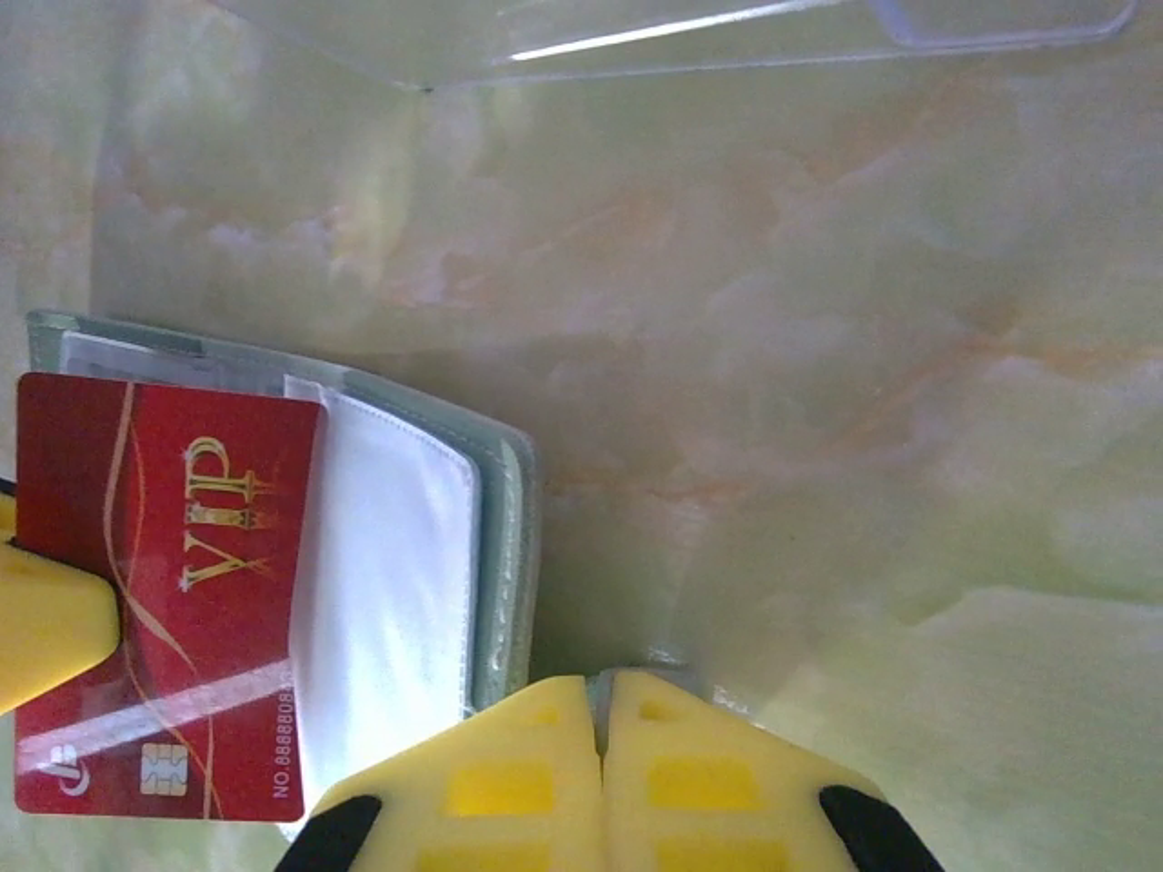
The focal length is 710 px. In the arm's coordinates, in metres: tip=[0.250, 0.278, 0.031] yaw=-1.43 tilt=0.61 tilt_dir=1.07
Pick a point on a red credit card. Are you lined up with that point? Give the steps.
Red credit card: at (164, 598)
Going straight down, the gripper lands at: (660, 661)
Offset right in the picture ≈ -0.087 m
Offset up in the picture ≈ 0.005 m
Picture right, in the arm's axes = (cos(yaw), sin(yaw)) = (cos(-1.43), sin(-1.43)) = (0.140, -0.990)
Picture up, in the arm's axes = (-sin(yaw), cos(yaw)) = (0.990, 0.140)
Move = offset right * picture right + offset up * picture up = -0.087 * (0.140, -0.990) + 0.005 * (0.990, 0.140) = (-0.007, 0.087) m
Goal = tip + move = (0.250, 0.278) + (-0.007, 0.087) = (0.243, 0.365) m
Length of the move = sqrt((-0.007)^2 + 0.087^2) = 0.087 m
Lined up (within 0.02 m)? 0.087 >= 0.02, so no
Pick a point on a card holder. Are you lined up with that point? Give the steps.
Card holder: at (500, 545)
Going straight down, the gripper lands at: (660, 661)
Offset right in the picture ≈ -0.021 m
Offset up in the picture ≈ 0.019 m
Picture right, in the arm's axes = (cos(yaw), sin(yaw)) = (cos(-1.43), sin(-1.43)) = (0.140, -0.990)
Picture up, in the arm's axes = (-sin(yaw), cos(yaw)) = (0.990, 0.140)
Move = offset right * picture right + offset up * picture up = -0.021 * (0.140, -0.990) + 0.019 * (0.990, 0.140) = (0.016, 0.023) m
Goal = tip + move = (0.250, 0.278) + (0.016, 0.023) = (0.266, 0.301) m
Length of the move = sqrt(0.016^2 + 0.023^2) = 0.028 m
Lined up (within 0.02 m)? 0.028 >= 0.02, so no
